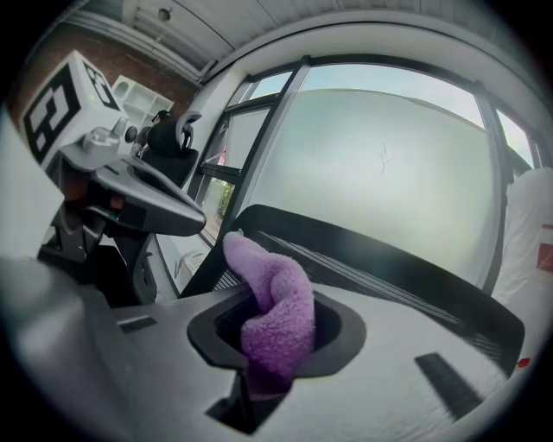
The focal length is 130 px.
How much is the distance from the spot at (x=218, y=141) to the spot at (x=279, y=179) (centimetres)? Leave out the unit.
116.2

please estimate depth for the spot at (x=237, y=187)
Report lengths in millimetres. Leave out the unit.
947

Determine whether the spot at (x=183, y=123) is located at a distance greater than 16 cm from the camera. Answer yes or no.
Yes

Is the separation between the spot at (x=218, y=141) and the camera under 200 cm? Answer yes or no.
Yes

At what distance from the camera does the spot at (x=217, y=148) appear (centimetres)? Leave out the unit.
146.0

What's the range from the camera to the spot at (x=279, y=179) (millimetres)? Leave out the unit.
903

